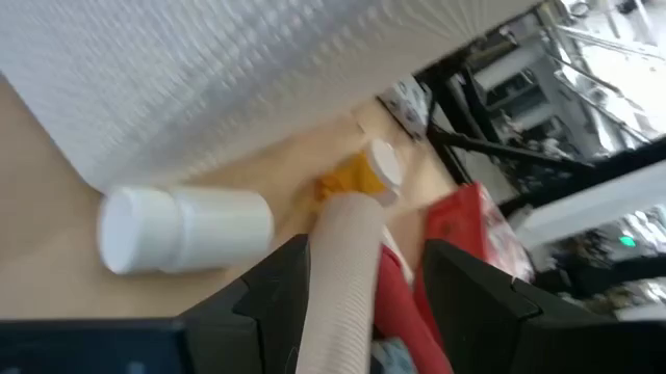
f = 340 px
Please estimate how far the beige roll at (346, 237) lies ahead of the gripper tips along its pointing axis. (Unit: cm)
approximately 12.9 centimetres
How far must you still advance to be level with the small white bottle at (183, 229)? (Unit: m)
approximately 0.048 metres
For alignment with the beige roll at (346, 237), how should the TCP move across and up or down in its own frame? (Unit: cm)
left by 0.3 centimetres and down by 6.3 centimetres
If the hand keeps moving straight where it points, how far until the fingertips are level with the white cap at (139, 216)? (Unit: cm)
approximately 3.8 centimetres
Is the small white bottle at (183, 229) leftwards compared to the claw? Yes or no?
yes
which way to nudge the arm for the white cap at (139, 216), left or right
left
